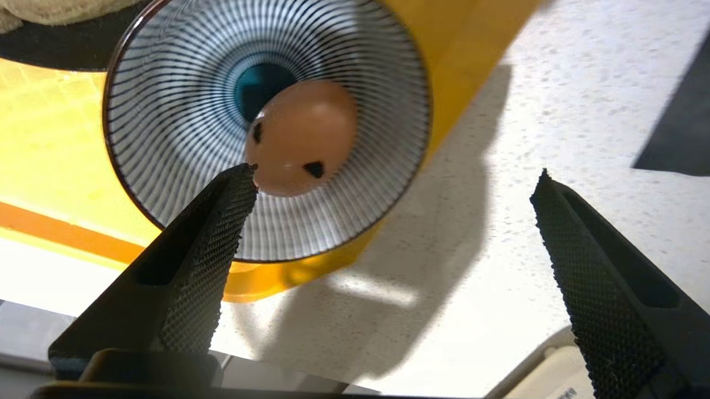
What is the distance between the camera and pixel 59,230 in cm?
20.9 cm
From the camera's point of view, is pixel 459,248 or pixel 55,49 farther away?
pixel 459,248
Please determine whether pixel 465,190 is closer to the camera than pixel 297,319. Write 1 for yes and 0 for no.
1
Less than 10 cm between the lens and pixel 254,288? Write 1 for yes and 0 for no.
0
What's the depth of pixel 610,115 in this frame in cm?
21.8 cm
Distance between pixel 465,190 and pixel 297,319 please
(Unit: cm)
15.3 cm
